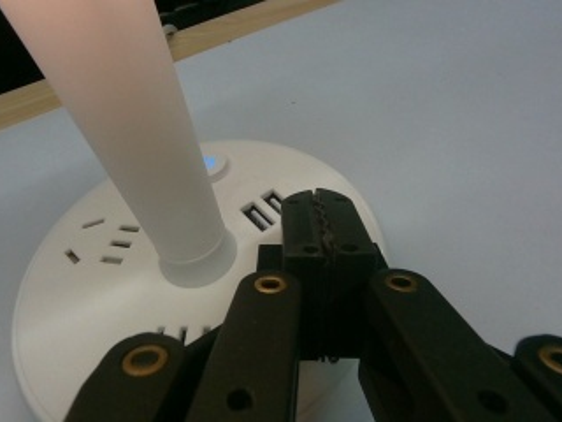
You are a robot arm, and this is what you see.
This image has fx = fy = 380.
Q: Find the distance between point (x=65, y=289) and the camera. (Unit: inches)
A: 4.6 inches
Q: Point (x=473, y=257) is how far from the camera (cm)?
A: 14.3 centimetres
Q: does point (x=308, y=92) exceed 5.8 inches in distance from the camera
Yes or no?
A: yes
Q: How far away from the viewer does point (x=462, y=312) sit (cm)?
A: 13.0 centimetres
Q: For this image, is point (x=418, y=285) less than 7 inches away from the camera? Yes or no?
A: yes
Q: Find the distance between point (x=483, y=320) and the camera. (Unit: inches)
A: 5.0 inches
